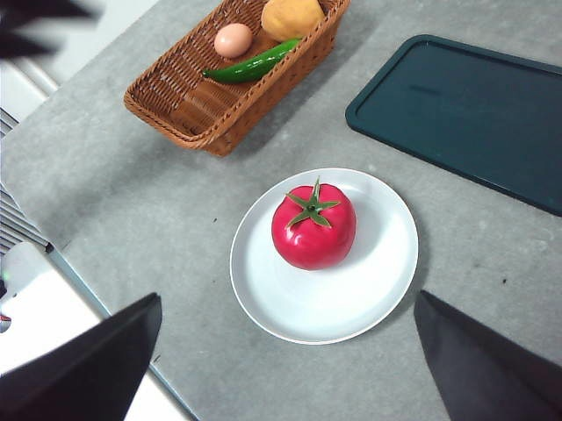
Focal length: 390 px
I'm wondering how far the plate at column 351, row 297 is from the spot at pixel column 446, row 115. 9 in
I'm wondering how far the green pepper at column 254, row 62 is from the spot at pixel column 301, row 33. 3 in
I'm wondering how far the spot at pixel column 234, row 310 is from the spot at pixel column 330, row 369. 4 in
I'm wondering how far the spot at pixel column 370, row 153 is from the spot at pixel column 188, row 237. 9 in
